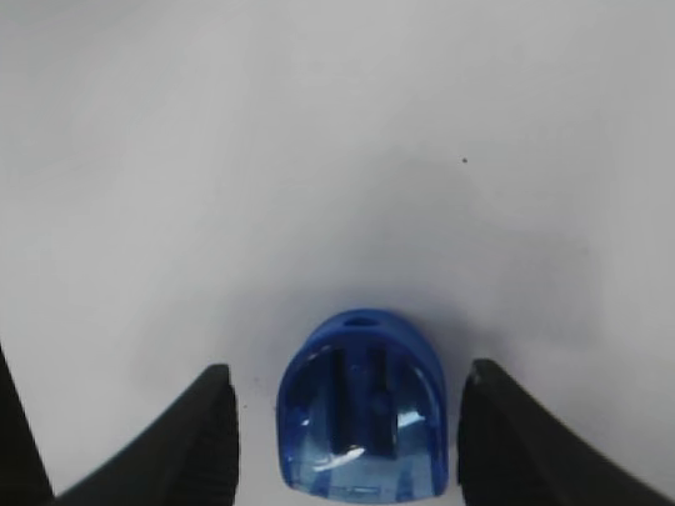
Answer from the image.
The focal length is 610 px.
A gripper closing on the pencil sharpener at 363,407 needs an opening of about 3.7 cm.
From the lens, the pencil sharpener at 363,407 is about 13.1 cm away.
